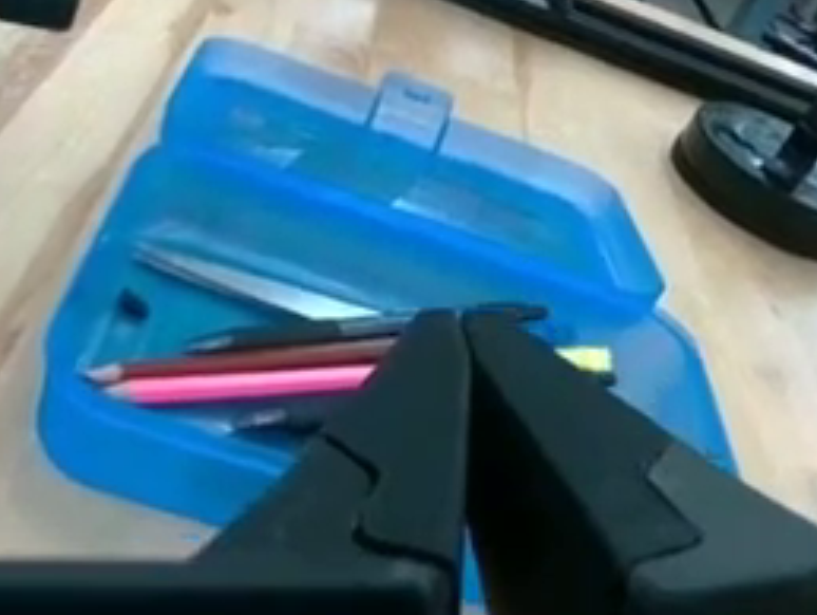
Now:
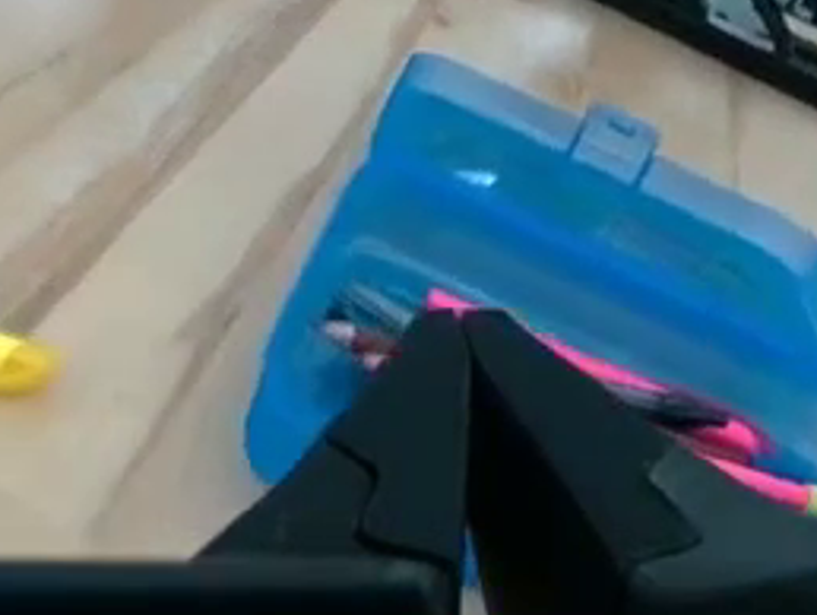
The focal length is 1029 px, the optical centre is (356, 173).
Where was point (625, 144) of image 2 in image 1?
[421, 110]
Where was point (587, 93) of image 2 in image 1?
[376, 64]
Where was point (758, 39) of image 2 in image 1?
out of view
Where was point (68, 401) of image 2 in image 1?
out of view
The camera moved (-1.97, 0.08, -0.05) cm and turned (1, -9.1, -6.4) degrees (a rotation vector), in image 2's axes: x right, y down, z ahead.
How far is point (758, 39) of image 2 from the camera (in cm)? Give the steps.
Match in image 1: out of view, so can't triangulate
Estimated depth: about 67.9 cm
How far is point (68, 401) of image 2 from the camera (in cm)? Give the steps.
Match in image 1: out of view, so can't triangulate
Estimated depth: about 27.6 cm
